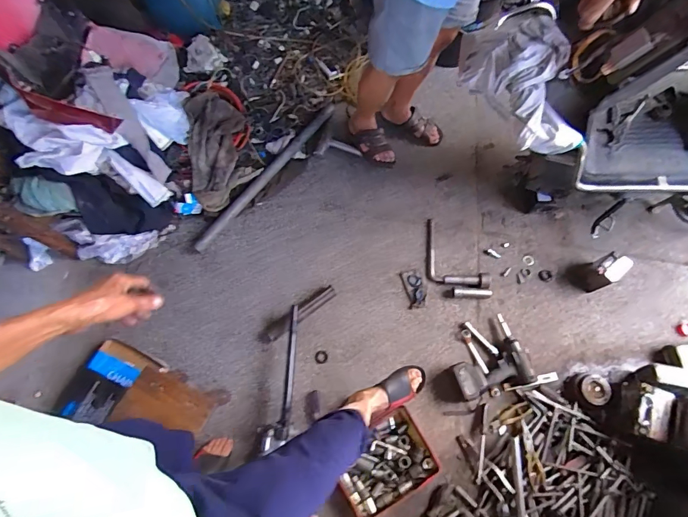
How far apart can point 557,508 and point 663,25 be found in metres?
1.198

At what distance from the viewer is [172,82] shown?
1.503m

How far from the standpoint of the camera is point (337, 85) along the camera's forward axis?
1.605 meters

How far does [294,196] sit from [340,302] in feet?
1.450

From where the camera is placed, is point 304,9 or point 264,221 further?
point 304,9

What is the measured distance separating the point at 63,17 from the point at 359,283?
4.159ft

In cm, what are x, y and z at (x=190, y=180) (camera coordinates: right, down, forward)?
(-56.0, -28.4, 141.8)

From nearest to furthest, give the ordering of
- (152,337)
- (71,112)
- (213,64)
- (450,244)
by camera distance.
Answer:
(71,112)
(152,337)
(450,244)
(213,64)

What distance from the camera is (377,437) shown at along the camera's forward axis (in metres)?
1.160

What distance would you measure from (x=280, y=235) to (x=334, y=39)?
2.949ft

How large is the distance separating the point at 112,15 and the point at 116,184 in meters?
0.745

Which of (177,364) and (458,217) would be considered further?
(458,217)

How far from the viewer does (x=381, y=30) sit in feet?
3.289

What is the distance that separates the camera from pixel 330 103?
62.26 inches

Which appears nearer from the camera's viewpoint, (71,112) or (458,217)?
(71,112)

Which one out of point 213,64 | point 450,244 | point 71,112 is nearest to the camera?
point 71,112

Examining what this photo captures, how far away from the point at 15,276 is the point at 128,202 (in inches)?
16.70

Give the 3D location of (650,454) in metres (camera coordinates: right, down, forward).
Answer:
(0.835, 0.534, 1.057)

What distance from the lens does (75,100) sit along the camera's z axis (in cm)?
124.4

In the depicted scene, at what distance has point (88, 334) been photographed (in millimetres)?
1214

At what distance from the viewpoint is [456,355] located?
1.271 metres

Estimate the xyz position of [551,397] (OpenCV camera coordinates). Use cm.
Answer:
(64.3, 43.1, 120.3)

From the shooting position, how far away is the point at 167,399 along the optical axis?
1.041 metres
